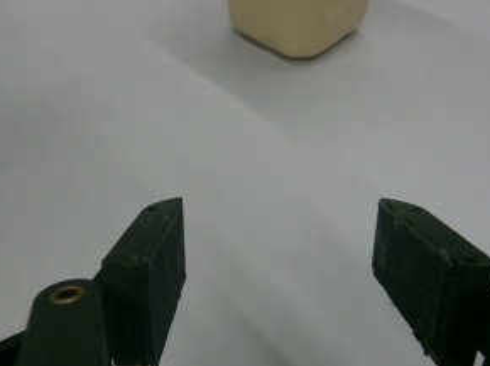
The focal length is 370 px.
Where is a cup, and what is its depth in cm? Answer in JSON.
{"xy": [298, 26], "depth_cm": 22.9}
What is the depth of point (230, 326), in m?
0.152
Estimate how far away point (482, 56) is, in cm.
25.6
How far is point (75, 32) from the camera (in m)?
0.288
